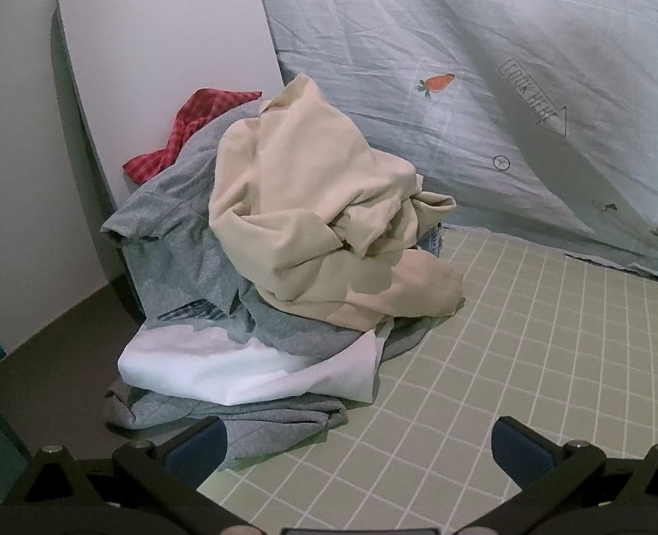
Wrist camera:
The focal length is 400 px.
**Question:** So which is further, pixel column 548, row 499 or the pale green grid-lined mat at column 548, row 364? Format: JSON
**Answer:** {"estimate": "pale green grid-lined mat at column 548, row 364"}

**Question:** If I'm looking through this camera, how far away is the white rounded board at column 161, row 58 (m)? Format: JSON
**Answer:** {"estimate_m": 0.477}

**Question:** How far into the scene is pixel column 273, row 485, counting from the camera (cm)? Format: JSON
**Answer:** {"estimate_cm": 33.1}

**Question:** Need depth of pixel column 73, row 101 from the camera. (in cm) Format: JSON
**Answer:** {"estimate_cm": 41.7}

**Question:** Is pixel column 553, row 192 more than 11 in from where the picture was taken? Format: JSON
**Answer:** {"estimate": true}

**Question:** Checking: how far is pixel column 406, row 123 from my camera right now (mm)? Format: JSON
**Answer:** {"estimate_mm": 668}

